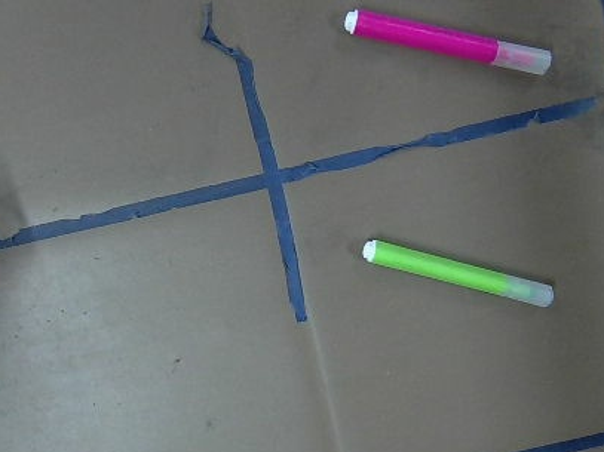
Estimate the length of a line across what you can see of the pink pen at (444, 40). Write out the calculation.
Real size ≈ 13.5 cm
Opposite edges: (345, 19), (549, 64)
Size in pixels = √((549 − 345)² + (64 − 19)²) = 209 px
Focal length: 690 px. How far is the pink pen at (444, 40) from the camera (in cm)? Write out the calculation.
Depth = focal length × real size / size in pixels = 690 × 13.5 / 209 = 44.6 cm
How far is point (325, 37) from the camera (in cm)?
44.4
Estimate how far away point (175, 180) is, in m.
0.46
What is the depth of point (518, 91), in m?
0.45
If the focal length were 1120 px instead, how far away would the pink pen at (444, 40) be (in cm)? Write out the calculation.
Depth = focal length × real size / size in pixels = 1120 × 13.5 / 209 = 72.3 cm
